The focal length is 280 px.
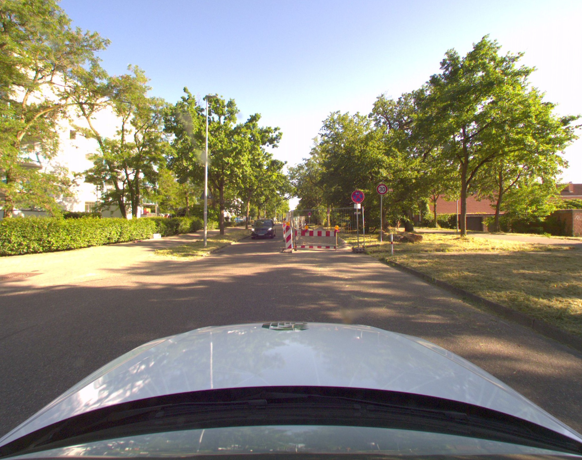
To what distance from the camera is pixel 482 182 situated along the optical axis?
2524cm

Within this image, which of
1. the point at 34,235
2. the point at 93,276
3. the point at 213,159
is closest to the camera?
the point at 93,276

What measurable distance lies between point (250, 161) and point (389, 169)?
11511 mm

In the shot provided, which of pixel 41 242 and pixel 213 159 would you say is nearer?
pixel 41 242

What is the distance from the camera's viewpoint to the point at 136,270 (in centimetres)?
939

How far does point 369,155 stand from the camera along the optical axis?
65.1 feet

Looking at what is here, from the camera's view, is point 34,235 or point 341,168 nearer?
point 34,235

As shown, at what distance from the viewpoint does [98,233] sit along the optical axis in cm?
1438

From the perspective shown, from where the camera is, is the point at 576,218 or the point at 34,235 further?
the point at 576,218

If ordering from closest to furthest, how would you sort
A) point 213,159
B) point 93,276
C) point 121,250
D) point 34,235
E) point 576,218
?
point 93,276 < point 34,235 < point 121,250 < point 213,159 < point 576,218

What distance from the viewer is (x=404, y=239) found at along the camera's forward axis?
16.0 metres

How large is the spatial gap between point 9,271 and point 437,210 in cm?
4597

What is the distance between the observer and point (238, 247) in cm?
1659

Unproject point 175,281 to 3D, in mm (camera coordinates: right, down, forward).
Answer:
(-3054, 1335, 7276)

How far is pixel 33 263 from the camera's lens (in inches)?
388

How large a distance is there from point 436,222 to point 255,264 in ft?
104

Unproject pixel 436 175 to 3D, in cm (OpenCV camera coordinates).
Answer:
(886, -334, 1727)

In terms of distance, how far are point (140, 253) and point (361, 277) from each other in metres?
10.2

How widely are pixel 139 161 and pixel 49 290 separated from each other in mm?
19881

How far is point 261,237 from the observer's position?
2382 centimetres

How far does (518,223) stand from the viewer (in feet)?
89.4

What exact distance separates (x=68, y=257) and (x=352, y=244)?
1359cm

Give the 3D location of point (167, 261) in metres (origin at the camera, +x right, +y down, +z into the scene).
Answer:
(-4.98, 1.26, 11.06)
